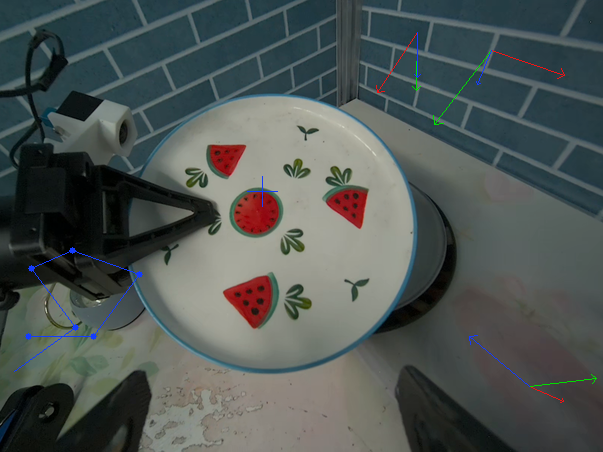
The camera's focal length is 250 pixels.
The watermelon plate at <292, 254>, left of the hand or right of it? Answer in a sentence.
The side of the gripper that the watermelon plate at <292, 254> is on is the right.
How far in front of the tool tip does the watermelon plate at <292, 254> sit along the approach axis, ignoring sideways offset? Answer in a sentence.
Moving straight along its axis, the tool tip reaches the level of the watermelon plate at <292, 254> after 3.9 inches.
